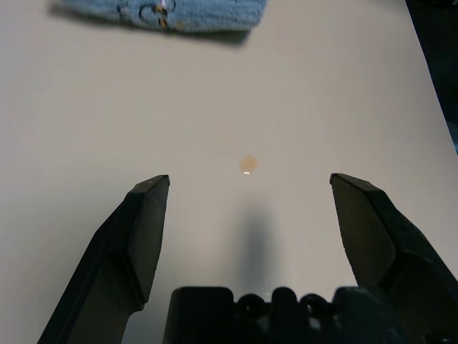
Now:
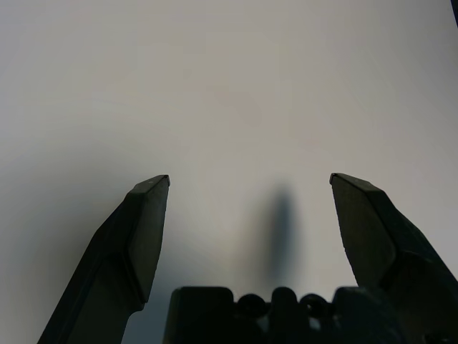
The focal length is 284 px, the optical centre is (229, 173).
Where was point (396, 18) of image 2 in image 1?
[392, 91]
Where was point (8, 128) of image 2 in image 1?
[52, 194]
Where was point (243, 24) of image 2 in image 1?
[254, 100]
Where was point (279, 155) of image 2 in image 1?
[285, 220]
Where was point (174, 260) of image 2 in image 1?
hidden
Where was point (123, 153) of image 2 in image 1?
hidden
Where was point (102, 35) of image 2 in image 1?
[134, 112]
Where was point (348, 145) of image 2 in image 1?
hidden
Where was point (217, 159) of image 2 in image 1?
[228, 223]
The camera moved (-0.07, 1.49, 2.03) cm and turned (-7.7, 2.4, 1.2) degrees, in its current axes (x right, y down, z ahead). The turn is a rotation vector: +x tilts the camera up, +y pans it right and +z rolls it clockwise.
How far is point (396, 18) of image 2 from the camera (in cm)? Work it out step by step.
Match in image 1: (392, 91)
Lens distortion: small
Corrected for the turn = (392, 91) rotated by (7.7, -2.4, -1.2) degrees = (382, 47)
Shift in y = 47 - 18 = 29 px
Pixels from centre = 47 - 173 = -126 px
Depth = (focal length * move down - pixels from centre * move ahead) / shift = (284 * 1.49 - (-126) * 2.03) / 29 = (423.16 - (-255.78)) / 29 = 678.94 / 29 = 23.4 cm
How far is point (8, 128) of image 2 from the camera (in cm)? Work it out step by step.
Match in image 1: (52, 194)
Lens distortion: small
Corrected for the turn = (52, 194) rotated by (7.7, -2.4, -1.2) degrees = (35, 160)
Shift in y = 160 - 128 = 32 px
Pixels from centre = 160 - 173 = -13 px
Depth = (focal length * move down - pixels from centre * move ahead) / shift = (284 * 1.49 - (-13) * 2.03) / 32 = (423.16 - (-26.39)) / 32 = 449.55 / 32 = 14.0 cm
